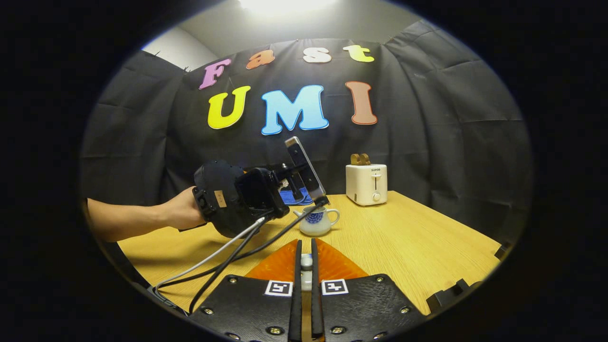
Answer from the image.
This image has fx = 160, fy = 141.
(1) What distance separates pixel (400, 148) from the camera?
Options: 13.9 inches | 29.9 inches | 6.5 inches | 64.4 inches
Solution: 13.9 inches
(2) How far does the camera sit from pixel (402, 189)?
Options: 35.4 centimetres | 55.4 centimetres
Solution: 35.4 centimetres
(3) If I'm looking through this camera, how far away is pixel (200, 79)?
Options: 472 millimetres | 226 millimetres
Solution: 472 millimetres
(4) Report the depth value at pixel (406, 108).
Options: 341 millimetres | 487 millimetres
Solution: 341 millimetres
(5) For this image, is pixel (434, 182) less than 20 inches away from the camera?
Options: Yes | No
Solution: Yes
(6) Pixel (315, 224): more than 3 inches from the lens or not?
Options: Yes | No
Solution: Yes
